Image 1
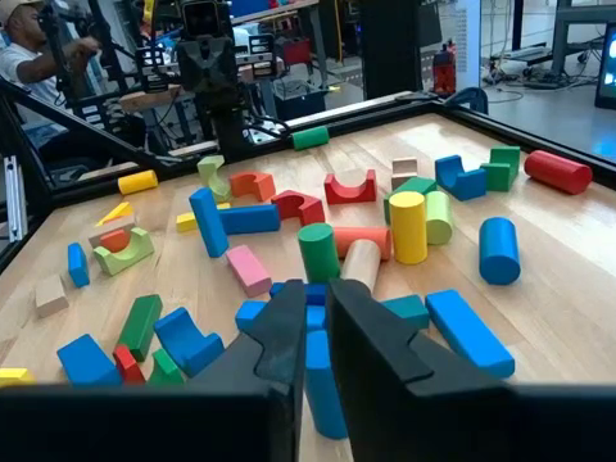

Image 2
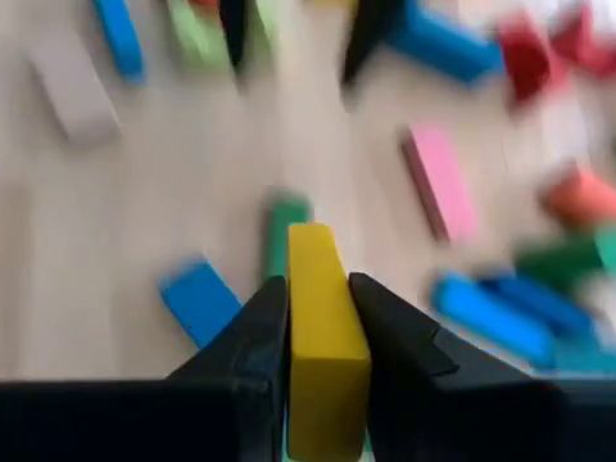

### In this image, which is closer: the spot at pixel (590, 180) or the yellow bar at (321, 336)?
the yellow bar at (321, 336)

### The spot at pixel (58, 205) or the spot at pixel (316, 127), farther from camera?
the spot at pixel (316, 127)

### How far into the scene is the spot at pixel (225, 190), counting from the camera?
24.5 centimeters

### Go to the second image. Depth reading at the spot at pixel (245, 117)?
25.8 centimeters

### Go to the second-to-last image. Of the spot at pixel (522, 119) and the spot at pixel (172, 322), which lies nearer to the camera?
the spot at pixel (172, 322)

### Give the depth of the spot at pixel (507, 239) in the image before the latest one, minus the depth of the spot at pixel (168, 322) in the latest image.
12.3 centimeters

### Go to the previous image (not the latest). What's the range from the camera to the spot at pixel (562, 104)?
324.9 centimeters

